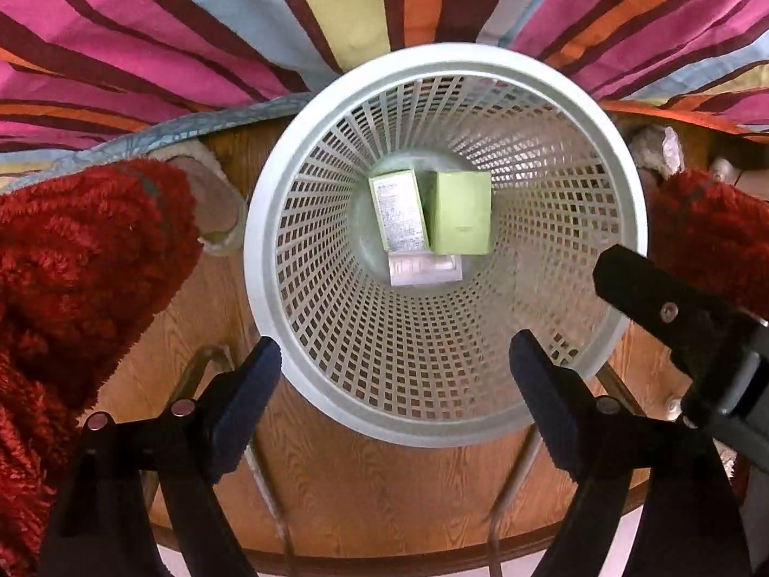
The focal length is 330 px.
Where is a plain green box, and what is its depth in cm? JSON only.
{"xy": [463, 220], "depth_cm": 32.7}
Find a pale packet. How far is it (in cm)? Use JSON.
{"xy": [425, 270], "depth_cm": 38.6}
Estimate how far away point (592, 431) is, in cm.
6.1
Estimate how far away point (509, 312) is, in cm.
30.3
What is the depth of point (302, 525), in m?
0.54
